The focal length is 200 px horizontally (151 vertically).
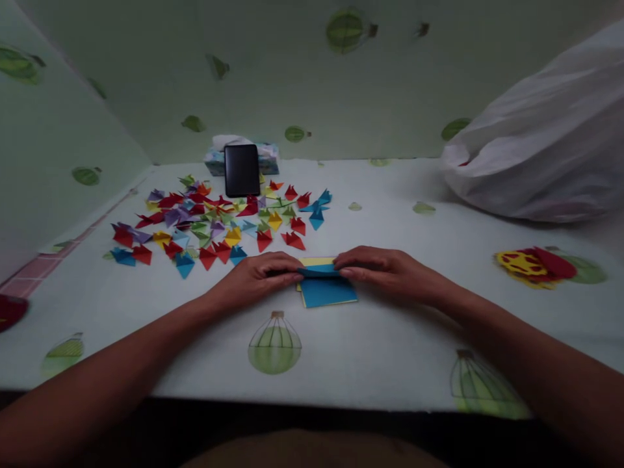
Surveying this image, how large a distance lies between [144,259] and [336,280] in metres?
0.324

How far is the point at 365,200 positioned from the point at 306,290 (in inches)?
11.24

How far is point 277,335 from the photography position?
0.243m

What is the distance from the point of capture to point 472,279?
0.312 meters

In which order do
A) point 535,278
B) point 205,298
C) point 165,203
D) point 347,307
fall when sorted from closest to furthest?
point 205,298 → point 347,307 → point 535,278 → point 165,203

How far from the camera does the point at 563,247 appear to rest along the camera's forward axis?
14.06 inches

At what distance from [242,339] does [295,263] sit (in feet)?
0.453

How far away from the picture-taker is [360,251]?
0.899ft

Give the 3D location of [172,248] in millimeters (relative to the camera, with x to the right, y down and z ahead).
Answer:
(-247, 35, 338)

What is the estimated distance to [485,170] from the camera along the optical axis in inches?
13.84

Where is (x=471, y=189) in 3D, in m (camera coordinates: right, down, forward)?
(0.299, -0.111, 0.409)

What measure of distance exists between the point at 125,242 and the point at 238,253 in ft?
0.708

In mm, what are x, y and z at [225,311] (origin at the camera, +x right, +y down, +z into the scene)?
(-102, 121, 226)

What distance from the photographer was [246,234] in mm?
367

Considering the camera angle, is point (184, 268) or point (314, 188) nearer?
point (184, 268)

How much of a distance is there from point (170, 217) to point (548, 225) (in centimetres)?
69.9

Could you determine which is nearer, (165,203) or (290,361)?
(290,361)

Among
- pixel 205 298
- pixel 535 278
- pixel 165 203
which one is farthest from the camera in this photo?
pixel 165 203

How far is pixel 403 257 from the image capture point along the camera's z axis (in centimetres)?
23.5

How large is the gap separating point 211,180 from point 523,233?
0.671 metres

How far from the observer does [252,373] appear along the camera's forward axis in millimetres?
212

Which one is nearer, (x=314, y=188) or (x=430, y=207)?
(x=430, y=207)

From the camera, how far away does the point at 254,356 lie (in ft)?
0.738
